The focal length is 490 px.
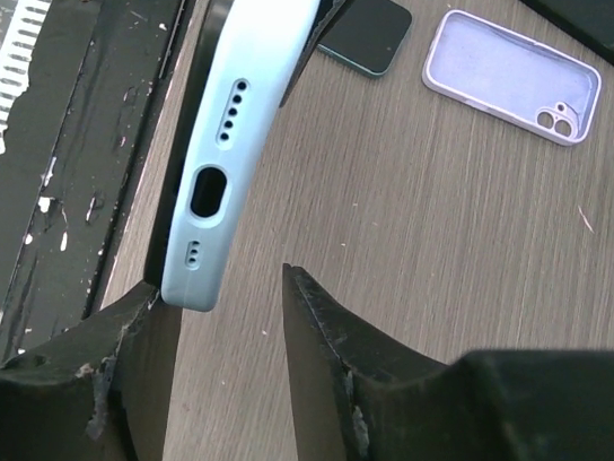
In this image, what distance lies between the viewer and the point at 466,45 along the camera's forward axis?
44.7 cm

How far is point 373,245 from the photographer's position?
1.350 ft

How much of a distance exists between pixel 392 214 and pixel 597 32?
25.3 centimetres

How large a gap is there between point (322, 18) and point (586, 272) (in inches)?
14.99

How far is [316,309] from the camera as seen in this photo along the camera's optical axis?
0.11m

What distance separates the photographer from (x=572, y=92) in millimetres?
462

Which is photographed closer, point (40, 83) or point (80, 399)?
point (80, 399)

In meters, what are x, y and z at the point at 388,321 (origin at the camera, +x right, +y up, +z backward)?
(0.064, -0.073, -0.407)

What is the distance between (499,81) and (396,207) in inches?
5.84

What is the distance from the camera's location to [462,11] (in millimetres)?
444

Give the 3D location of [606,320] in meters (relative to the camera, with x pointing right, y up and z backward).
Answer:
(0.248, -0.075, -0.446)

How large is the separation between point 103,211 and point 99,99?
92mm

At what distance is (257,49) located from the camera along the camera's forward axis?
0.08 metres

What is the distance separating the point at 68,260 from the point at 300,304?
31.0cm

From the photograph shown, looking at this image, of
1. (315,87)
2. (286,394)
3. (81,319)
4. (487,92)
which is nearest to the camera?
(81,319)

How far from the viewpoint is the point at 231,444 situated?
37.1cm

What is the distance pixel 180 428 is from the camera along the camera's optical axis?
1.195 feet

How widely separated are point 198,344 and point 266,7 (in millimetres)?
332

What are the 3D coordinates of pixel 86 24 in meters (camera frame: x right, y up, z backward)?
(-0.183, 0.171, -0.378)

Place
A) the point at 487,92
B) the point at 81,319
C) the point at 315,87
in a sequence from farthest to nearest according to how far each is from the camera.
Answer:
the point at 487,92, the point at 315,87, the point at 81,319

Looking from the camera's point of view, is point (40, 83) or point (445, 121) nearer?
point (40, 83)

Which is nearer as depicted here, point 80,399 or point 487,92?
point 80,399

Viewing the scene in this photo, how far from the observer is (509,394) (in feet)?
0.12
